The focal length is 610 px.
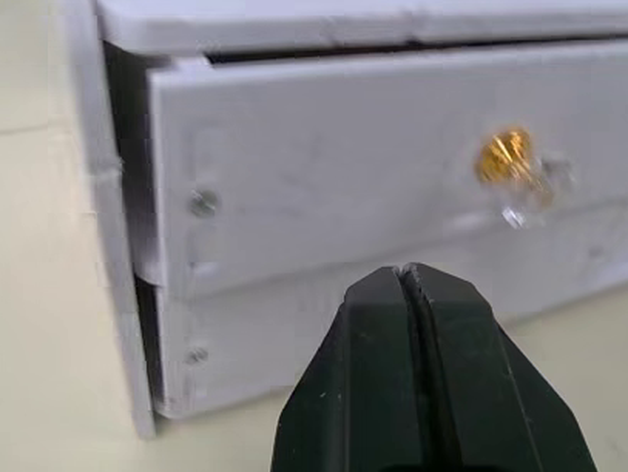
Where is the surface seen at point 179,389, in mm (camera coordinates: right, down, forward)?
(-33, 38, 151)

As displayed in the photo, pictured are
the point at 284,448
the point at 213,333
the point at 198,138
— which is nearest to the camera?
the point at 284,448

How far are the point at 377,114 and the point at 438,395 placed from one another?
6.3cm

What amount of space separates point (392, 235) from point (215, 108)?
0.176ft

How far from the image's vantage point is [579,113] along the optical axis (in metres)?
0.136

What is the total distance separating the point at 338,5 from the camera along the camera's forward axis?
113 millimetres

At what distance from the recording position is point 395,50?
0.115 metres

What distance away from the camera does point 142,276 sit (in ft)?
0.410

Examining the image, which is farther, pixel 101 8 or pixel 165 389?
pixel 165 389

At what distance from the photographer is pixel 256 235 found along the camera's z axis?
12.1 cm

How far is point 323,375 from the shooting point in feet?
0.219

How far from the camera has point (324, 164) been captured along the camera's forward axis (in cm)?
11.6

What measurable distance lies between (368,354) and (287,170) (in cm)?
5.4

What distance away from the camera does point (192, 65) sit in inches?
3.89

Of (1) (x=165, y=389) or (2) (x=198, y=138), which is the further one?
(1) (x=165, y=389)

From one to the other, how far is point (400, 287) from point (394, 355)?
0.061 ft

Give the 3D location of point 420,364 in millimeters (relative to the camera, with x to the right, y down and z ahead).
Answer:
(12, 15, 68)

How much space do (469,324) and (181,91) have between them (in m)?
0.057

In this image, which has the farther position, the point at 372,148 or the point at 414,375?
the point at 372,148

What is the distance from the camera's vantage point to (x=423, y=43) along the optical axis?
0.119 meters

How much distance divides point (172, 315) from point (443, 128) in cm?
6.9

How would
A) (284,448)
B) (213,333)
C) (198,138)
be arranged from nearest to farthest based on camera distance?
(284,448), (198,138), (213,333)

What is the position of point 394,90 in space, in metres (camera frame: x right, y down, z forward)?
(0.015, -0.027, 0.111)
